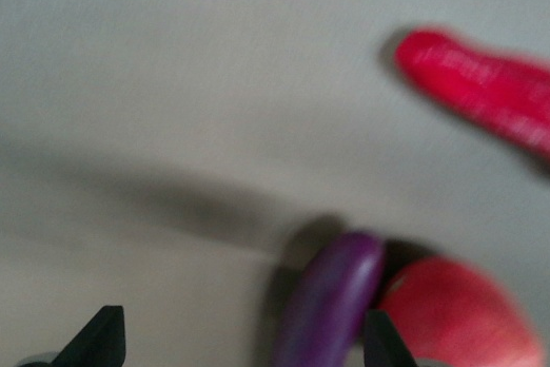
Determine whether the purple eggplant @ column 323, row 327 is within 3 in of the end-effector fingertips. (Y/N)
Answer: Y
